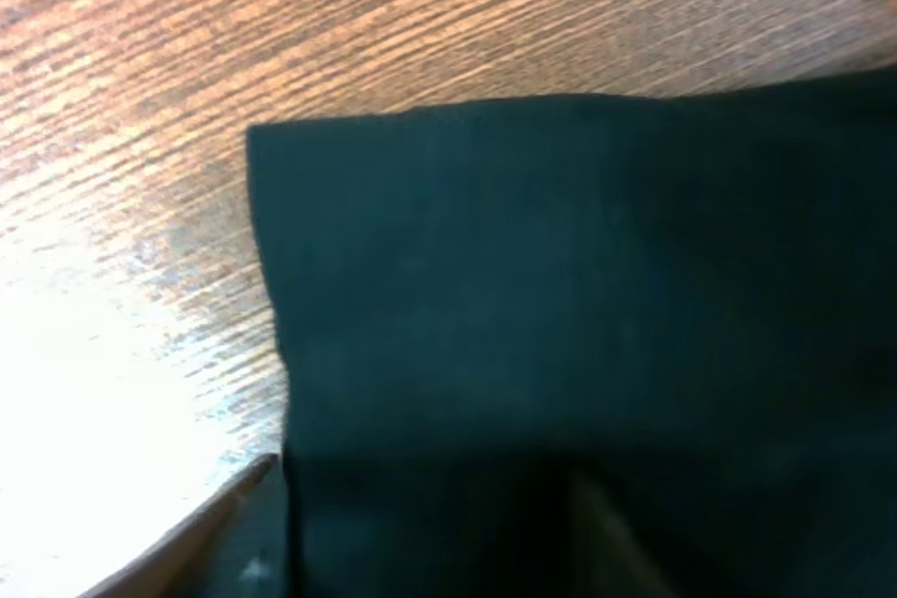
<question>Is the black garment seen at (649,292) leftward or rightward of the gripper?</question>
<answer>right</answer>
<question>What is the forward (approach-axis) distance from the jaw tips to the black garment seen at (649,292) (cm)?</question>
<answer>about 1.6 centimeters</answer>
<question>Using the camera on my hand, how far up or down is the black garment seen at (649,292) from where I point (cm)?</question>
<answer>2.7 centimeters up</answer>
